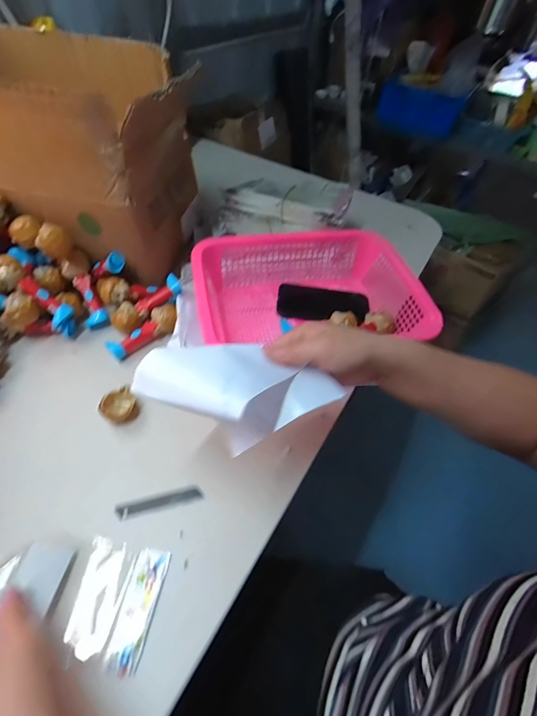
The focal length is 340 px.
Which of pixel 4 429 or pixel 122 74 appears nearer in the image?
pixel 4 429

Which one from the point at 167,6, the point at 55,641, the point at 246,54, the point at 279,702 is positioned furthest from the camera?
the point at 246,54

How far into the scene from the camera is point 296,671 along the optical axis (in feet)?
1.472

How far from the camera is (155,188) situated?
0.580 metres

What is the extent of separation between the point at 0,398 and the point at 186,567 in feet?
1.164

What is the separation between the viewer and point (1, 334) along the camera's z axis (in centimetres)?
53.3

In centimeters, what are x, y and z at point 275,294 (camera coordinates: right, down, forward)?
(1.4, -11.6, 63.1)

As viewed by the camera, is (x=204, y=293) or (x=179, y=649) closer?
(x=179, y=649)

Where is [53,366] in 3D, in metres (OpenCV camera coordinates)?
(-0.331, 0.014, 0.528)

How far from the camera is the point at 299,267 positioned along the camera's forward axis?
2.120 ft

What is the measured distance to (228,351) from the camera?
0.326m

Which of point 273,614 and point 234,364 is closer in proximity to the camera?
point 234,364

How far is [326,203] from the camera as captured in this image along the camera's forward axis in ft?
2.329

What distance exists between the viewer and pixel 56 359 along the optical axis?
53.5cm

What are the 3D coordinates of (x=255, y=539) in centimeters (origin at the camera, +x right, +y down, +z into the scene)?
(-1.5, 21.0, 39.9)

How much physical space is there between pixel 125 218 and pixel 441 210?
135.7cm

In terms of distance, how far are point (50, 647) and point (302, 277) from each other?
0.591 meters

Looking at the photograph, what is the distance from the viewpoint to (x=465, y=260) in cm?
117.7

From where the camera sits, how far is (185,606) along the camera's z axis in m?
0.351

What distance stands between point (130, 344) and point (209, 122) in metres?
1.163

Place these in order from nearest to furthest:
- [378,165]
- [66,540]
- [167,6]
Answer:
[66,540] < [167,6] < [378,165]

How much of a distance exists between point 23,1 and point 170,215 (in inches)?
22.61

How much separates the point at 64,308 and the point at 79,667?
447 millimetres
